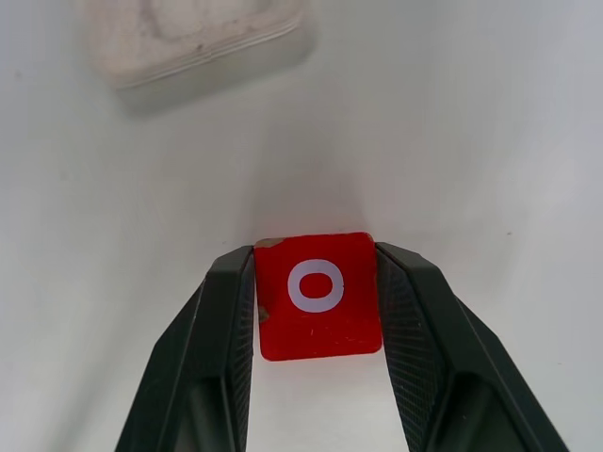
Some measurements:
nearer to lens (the point at <320, 40> / the point at <419, 408>) ... The point at <419, 408>
camera range to the point at <221, 190> ... 11 cm
straight-line distance the point at <320, 40> to the point at <147, 370> ... 9 cm
